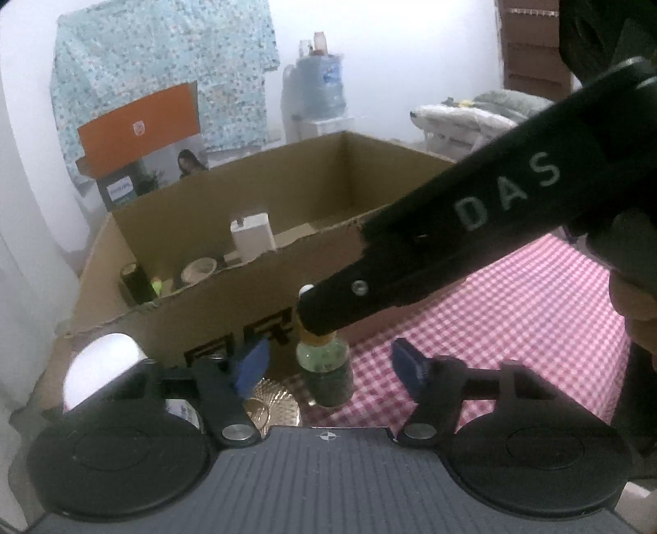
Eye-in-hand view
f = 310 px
The camera sees the spot at pixel (196, 164) at a depth of 102.7 cm.
The extra depth of the spot at pixel (490, 47) over the spot at pixel (260, 44) is 65.1 cm.
The spot at pixel (170, 65) sits 119.7 cm from the camera.
